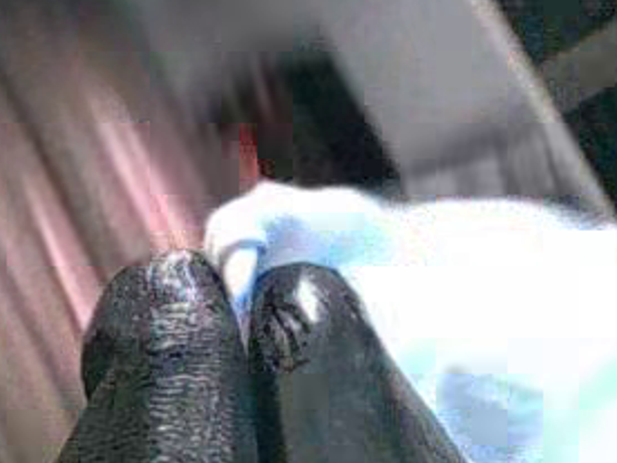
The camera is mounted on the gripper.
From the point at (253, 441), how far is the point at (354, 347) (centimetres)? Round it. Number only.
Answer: 1
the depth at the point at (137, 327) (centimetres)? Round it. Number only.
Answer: 8
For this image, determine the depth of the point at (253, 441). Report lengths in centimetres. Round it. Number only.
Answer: 7
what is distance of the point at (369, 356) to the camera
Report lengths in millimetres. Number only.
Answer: 75
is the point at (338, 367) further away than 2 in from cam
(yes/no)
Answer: Yes
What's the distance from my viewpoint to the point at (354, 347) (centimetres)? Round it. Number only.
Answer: 7
